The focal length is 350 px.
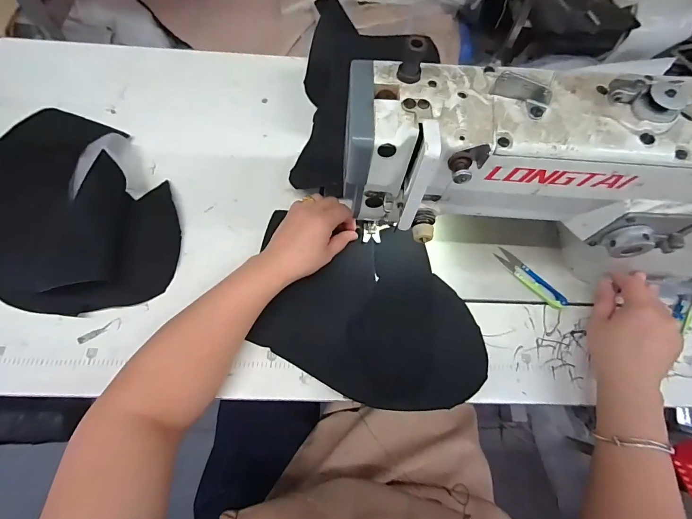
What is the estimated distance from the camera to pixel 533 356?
0.419 meters

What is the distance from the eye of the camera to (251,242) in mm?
456

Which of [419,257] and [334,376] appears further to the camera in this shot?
[419,257]

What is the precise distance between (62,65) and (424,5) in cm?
119.5

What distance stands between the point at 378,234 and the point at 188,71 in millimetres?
414

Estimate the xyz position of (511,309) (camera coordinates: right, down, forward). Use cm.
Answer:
(20.5, 6.2, 44.0)

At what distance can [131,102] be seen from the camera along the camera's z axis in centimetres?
53.4

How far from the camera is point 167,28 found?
1.353 meters

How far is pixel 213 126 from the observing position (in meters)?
0.529

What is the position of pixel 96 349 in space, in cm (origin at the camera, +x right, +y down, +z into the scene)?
(-28.0, 10.0, 39.8)

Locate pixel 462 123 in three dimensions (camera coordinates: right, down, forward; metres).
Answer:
(0.083, -0.098, 0.254)

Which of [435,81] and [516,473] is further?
[516,473]

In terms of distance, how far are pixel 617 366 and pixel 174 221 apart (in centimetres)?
52.8

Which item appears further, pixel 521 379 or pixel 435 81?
pixel 521 379

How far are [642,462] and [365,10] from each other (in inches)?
58.25

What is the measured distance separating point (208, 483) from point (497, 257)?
0.495m

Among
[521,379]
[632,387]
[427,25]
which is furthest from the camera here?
[427,25]

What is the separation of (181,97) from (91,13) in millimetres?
1096

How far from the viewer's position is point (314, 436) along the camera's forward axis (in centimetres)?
52.9

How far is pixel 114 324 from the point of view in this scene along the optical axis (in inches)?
16.05

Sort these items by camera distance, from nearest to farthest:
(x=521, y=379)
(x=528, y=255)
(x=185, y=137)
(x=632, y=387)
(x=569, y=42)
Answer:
1. (x=632, y=387)
2. (x=521, y=379)
3. (x=528, y=255)
4. (x=185, y=137)
5. (x=569, y=42)

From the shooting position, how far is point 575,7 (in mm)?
1079

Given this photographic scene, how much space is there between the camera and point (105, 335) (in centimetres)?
40.4
